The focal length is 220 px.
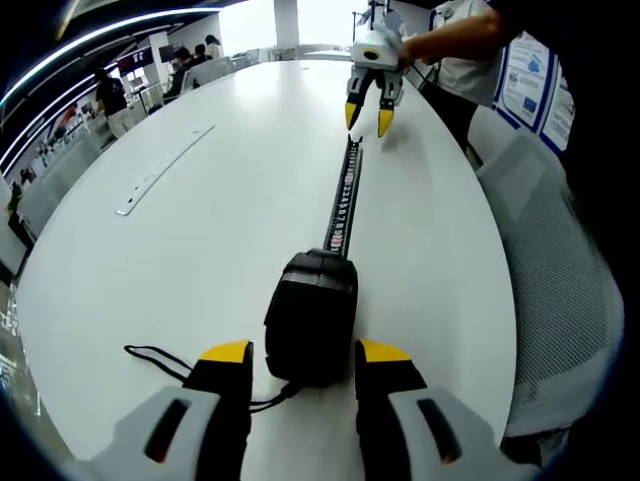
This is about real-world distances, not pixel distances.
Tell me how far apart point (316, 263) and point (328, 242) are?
0.363 feet

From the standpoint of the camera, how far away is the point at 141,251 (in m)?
0.20

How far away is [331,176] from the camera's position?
28.5 cm

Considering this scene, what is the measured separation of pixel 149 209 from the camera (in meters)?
0.25

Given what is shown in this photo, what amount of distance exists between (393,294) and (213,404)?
17.1cm

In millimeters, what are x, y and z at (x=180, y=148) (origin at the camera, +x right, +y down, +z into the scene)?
(-299, -199, 358)

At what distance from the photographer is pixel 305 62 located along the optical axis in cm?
119.1

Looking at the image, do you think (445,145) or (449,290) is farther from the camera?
(445,145)

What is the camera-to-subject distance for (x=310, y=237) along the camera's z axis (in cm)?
22.2

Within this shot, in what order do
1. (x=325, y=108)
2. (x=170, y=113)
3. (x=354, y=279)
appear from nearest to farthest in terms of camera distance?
(x=354, y=279) < (x=325, y=108) < (x=170, y=113)

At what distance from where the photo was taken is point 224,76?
0.99 meters

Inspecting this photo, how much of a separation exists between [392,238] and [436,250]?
5.5 centimetres

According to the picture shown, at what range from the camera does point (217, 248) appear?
8.35 inches

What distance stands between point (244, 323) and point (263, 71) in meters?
1.35

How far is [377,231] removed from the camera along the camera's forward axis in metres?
0.23

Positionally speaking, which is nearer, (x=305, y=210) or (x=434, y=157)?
(x=305, y=210)

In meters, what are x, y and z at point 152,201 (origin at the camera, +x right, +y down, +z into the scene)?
(-0.265, -0.064, 0.260)

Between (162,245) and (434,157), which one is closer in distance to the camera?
(162,245)

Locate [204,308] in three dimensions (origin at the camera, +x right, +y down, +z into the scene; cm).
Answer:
(-10.7, 6.4, 17.1)

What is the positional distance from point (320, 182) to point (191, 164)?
0.24m

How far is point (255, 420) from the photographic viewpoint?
0.12 m

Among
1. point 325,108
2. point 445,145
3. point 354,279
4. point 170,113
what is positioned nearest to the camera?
point 354,279

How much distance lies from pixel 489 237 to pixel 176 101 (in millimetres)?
1229
